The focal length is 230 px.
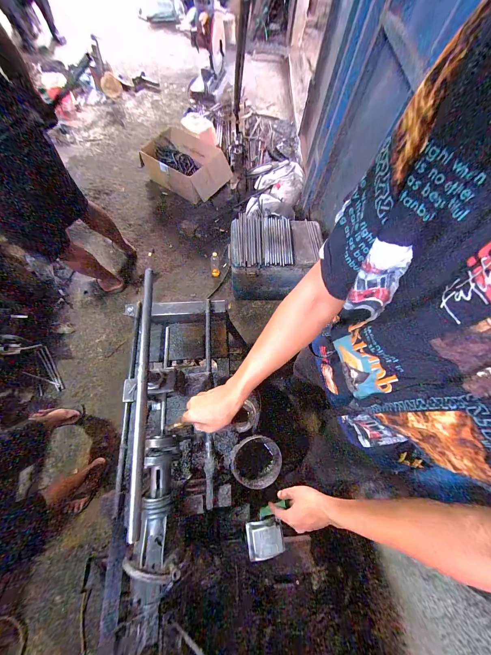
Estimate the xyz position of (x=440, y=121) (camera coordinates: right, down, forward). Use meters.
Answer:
(0.135, -0.142, 0.162)

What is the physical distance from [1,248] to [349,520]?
6.598 feet

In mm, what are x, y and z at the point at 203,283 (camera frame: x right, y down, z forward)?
(-280, -293, 1572)

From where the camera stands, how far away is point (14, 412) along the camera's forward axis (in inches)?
45.21

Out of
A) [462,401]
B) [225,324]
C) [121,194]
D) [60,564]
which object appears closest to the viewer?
[462,401]

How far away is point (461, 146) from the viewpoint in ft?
0.52

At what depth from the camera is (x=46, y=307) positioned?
145.1 cm

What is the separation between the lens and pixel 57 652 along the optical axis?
0.96 meters

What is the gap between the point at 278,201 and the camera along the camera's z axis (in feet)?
5.24

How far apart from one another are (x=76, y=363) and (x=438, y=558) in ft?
5.49

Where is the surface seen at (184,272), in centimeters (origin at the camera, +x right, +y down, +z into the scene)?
(-41.7, -37.5, 158.4)

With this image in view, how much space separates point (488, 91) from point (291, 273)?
1.10 meters

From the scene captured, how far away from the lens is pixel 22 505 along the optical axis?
3.402 ft

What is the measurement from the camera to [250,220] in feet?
4.12

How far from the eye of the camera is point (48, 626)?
98.5cm

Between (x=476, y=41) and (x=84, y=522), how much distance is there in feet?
5.79

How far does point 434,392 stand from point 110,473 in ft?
4.84

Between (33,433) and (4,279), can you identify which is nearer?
(33,433)

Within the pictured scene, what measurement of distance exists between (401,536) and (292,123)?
2884 mm

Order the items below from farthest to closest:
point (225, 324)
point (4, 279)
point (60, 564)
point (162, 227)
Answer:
point (162, 227) → point (4, 279) → point (60, 564) → point (225, 324)

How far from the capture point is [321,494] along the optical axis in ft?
1.49

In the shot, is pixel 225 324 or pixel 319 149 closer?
pixel 225 324

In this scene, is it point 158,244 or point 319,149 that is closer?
point 319,149
